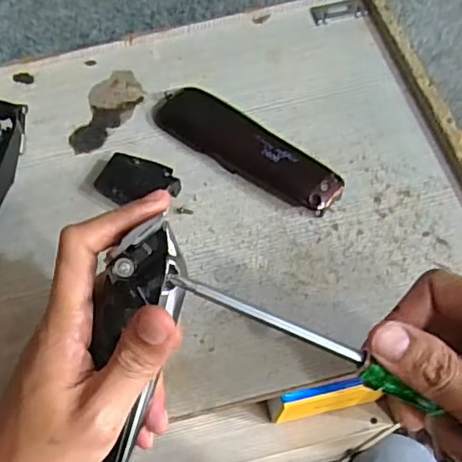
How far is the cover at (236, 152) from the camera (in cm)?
39.6
